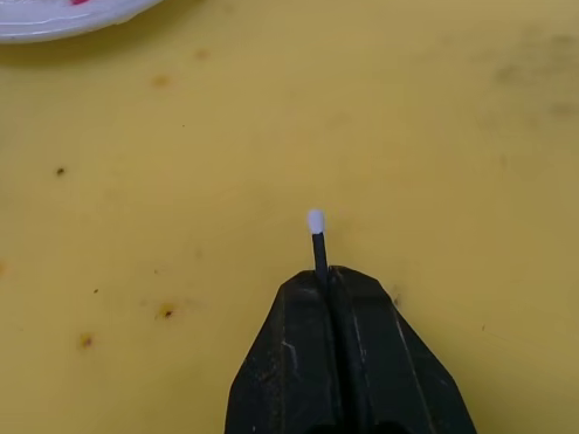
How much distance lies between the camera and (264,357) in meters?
0.07

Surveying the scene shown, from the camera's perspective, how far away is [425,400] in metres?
0.06

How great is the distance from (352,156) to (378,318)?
0.224 feet

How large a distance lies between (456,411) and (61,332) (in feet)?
0.29

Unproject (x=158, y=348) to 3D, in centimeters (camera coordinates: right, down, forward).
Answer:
(-3.0, 3.0, 10.4)

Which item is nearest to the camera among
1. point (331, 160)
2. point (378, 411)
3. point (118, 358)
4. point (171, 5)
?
point (378, 411)

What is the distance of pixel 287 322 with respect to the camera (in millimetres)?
75

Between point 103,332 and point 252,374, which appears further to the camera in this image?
point 103,332

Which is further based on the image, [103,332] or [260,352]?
[103,332]

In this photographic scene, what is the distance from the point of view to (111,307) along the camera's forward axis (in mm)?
110

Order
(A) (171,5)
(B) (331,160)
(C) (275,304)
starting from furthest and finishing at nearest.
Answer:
(A) (171,5), (B) (331,160), (C) (275,304)

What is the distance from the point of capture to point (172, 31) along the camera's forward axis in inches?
6.54

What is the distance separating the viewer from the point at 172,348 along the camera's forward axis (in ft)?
0.34

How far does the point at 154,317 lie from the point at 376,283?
0.180ft

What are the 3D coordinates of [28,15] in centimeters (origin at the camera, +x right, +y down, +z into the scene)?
(-8.7, -6.7, 15.2)

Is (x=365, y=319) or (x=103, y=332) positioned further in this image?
(x=103, y=332)

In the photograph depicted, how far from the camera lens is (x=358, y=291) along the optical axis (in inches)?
3.23

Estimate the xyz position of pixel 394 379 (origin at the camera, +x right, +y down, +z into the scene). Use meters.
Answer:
(0.015, 0.023, 0.064)

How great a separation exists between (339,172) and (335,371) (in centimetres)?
7.4

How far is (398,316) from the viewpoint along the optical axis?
7.6cm

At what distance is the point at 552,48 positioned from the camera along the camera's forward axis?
159 mm

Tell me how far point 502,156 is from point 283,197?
66 millimetres
